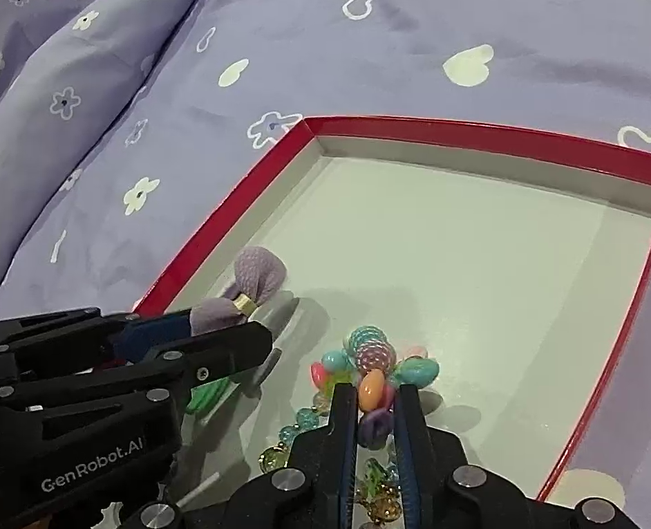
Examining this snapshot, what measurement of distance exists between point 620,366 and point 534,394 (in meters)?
0.030

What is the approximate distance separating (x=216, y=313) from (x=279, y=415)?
5.0cm

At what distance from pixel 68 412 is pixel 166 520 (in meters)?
0.051

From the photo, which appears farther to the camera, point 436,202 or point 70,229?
point 70,229

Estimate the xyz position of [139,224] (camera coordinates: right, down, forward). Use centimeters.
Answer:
(-15.2, -3.4, 32.3)

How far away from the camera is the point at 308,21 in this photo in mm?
364

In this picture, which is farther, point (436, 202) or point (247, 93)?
point (247, 93)

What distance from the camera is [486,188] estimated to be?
0.182 m

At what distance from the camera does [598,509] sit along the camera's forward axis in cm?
5.8

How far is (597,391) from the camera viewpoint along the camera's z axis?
8.7 centimetres

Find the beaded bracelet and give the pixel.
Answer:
(372, 365)

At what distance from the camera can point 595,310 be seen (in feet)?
0.407

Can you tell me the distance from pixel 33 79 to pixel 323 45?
1.454ft

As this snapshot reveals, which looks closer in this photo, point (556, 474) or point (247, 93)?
point (556, 474)

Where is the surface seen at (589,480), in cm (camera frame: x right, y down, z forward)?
(7.5, 6.2, 9.3)

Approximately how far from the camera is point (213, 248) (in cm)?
23.9

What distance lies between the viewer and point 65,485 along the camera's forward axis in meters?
0.082

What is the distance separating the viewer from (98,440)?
0.089 meters
